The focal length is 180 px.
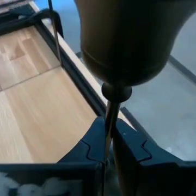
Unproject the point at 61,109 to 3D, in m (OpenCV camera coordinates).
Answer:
(-0.059, 0.019, 0.287)

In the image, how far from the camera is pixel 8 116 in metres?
0.278

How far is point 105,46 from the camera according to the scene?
0.064 m

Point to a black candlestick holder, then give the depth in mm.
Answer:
(126,44), 62 mm

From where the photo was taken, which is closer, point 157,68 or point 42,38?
point 157,68

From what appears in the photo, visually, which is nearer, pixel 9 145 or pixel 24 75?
pixel 9 145

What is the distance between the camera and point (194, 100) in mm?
1370

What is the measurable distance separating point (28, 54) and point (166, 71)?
135.9 cm

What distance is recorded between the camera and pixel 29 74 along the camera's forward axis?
0.387 m

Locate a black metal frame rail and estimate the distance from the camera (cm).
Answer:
[84, 81], 35.0 cm

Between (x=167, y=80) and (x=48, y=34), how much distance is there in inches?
49.20

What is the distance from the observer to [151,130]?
4.022 feet

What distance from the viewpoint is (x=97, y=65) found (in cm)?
7.1

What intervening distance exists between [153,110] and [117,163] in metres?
1.298

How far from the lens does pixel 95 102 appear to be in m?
0.316

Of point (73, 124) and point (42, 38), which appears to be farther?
point (42, 38)

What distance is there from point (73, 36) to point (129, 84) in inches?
71.55

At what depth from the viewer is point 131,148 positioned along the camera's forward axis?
68 millimetres

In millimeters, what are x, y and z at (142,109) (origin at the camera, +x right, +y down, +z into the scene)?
(332, 87, 1318)
